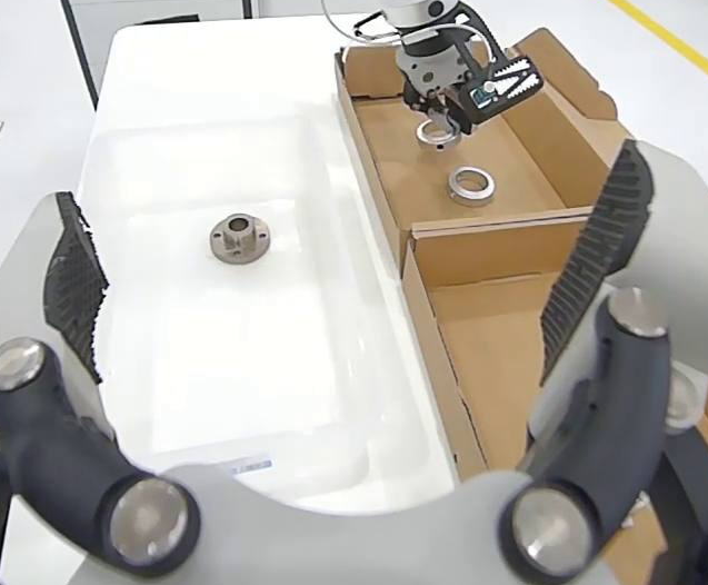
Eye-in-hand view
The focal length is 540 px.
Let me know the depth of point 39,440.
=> 7.4cm
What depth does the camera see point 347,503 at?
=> 38.9cm
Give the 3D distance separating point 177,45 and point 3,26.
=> 182.6cm
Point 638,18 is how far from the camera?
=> 236.7cm
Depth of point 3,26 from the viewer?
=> 196.1cm
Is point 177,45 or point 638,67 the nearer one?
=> Point 177,45
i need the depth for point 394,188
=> 56.7cm
